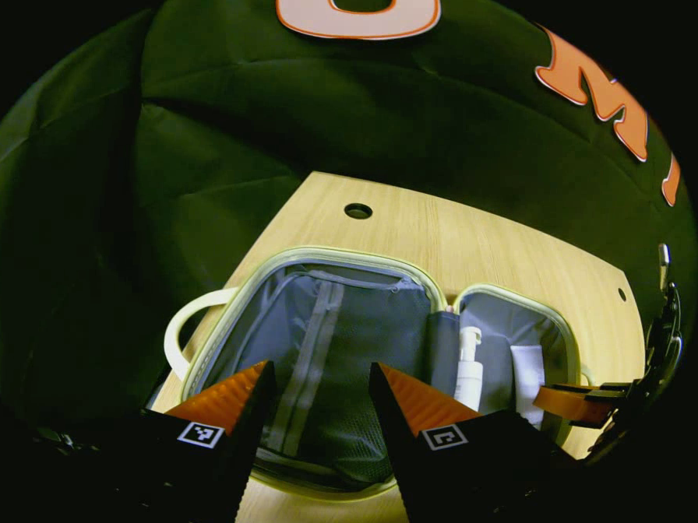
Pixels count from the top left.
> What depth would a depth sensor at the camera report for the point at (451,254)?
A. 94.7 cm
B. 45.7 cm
B.
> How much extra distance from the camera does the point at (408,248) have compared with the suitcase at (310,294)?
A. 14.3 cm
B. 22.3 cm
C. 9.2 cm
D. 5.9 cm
A.
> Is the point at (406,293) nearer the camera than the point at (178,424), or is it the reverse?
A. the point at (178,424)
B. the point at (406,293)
A.
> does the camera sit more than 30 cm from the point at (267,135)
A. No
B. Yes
B.
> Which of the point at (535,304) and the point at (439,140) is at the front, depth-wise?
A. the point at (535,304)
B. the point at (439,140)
A.
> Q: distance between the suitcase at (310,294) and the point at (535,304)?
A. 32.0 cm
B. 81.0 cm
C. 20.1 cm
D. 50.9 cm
A.
